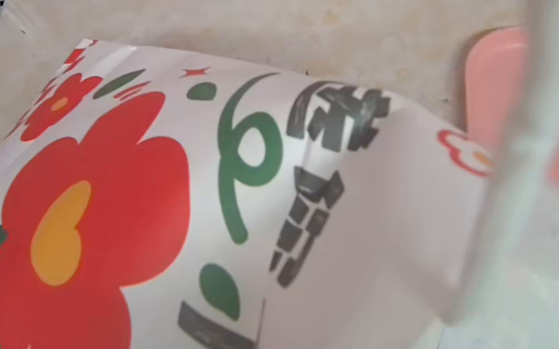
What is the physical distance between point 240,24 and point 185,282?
0.979 feet

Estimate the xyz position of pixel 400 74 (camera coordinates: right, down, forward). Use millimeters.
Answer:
(86, -68, 332)

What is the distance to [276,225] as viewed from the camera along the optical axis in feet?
0.401

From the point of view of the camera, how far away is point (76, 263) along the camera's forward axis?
135 millimetres

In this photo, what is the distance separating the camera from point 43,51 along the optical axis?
421mm

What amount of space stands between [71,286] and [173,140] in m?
0.050

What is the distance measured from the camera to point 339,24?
0.361 meters

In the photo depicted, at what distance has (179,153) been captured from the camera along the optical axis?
140 mm

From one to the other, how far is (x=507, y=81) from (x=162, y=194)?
0.263 meters

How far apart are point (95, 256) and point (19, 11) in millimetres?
428

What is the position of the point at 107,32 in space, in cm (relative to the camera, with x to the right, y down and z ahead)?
(-16.1, -12.5, 41.2)

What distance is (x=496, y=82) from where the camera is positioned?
311 mm

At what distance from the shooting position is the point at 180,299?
122 millimetres

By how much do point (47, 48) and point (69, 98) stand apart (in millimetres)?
277

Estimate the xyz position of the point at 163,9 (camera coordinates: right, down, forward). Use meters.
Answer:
(-0.108, -0.144, 0.410)

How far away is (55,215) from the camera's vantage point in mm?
146

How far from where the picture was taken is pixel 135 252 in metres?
0.129

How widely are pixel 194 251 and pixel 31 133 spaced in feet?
0.363
